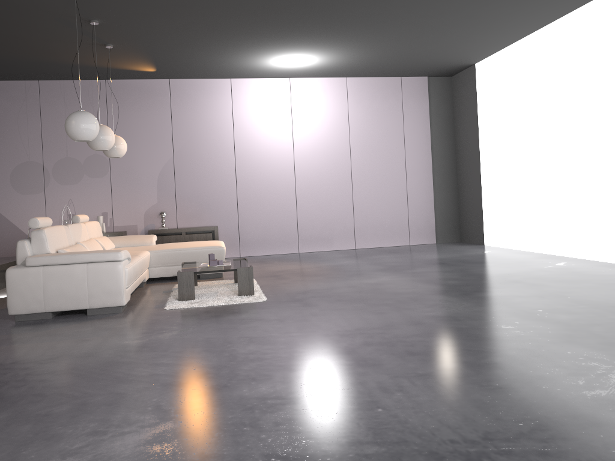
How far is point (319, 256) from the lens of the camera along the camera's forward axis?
8458 mm

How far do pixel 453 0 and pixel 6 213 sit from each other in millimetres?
7149

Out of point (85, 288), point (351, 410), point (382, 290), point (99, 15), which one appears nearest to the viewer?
point (351, 410)

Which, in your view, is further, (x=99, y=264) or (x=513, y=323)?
(x=99, y=264)

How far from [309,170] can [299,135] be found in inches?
24.3

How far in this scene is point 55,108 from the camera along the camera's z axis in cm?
841

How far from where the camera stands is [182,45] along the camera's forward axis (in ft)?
22.8

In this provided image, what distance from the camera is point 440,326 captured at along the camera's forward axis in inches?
138

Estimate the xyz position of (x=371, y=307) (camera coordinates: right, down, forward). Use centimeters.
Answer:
(51, 83, 424)

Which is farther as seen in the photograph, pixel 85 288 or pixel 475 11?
pixel 475 11

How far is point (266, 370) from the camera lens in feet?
9.11

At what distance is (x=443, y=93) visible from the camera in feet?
31.5

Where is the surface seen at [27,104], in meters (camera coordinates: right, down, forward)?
(-4.39, -1.56, 8.34)

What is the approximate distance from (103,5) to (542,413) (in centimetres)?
539

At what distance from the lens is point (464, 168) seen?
9347 mm

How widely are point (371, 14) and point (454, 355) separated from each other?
448 cm

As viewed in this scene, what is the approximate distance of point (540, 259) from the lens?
21.9ft

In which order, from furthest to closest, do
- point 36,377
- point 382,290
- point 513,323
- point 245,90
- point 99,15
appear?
point 245,90 → point 99,15 → point 382,290 → point 513,323 → point 36,377

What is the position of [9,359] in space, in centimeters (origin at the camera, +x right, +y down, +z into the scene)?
(-182, 95, 325)

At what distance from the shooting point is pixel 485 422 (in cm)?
201

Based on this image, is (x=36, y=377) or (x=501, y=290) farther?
(x=501, y=290)

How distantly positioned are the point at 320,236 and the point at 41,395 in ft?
22.2

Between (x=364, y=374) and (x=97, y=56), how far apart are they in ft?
20.6
